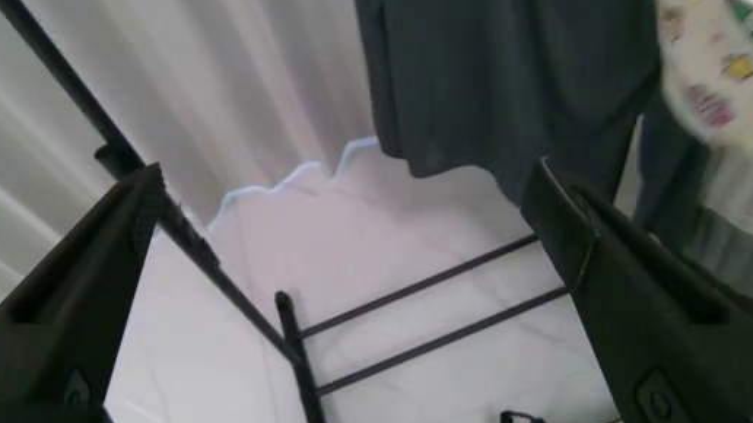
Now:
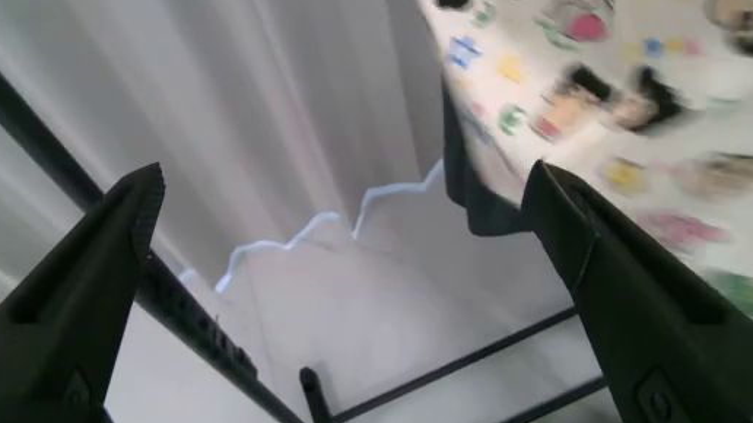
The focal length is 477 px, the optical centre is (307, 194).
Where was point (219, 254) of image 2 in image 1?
[212, 198]
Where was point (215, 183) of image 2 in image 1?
[205, 128]
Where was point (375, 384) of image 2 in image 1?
[341, 305]
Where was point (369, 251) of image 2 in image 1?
[346, 195]
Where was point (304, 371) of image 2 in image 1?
[279, 294]
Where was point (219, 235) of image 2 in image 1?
[212, 180]
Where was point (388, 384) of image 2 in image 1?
[352, 305]
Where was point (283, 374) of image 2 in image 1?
[262, 297]
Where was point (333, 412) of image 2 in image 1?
[302, 327]
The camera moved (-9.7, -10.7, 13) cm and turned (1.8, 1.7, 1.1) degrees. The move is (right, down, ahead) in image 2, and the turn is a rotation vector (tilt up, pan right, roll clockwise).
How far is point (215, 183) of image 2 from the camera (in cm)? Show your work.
In image 1: (205, 128)
Lens distortion: small
With the camera's turn undone = (205, 128) rotated by (-1.8, -1.7, -1.1) degrees = (189, 145)
Disparity in y = 145 - 183 = -38 px
Pixels from centre = 145 - 194 = -49 px
Depth = (focal length * move down - pixels from centre * move ahead) / disparity = (477 * (-10.7) - (-49) * 13) / (-38) = (-5103.9 - (-637)) / (-38) = -4466.9 / (-38) = 117.5 cm
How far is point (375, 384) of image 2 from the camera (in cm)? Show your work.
In image 1: (341, 305)
Lens distortion: small
With the camera's turn undone = (341, 305) rotated by (-1.8, -1.7, -1.1) degrees = (329, 320)
Disparity in y = 320 - 384 = -64 px
Pixels from centre = 320 - 194 = 126 px
Depth = (focal length * move down - pixels from centre * move ahead) / disparity = (477 * (-10.7) - 126 * 13) / (-64) = (-5103.9 - 1638) / (-64) = -6741.9 / (-64) = 105.3 cm
